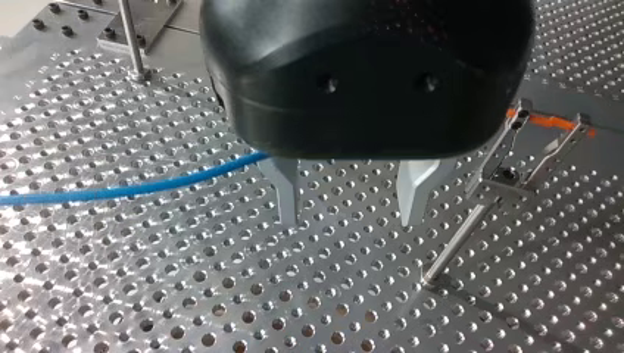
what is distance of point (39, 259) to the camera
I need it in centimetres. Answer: 30 cm or so.
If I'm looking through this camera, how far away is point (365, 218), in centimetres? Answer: The camera is 35 cm from point (365, 218).
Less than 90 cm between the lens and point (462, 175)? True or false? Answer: True
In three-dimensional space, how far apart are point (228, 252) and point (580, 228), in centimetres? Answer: approx 29 cm
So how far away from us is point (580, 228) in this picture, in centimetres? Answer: Approximately 38 cm.
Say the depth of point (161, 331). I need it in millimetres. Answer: It's about 282 mm away.
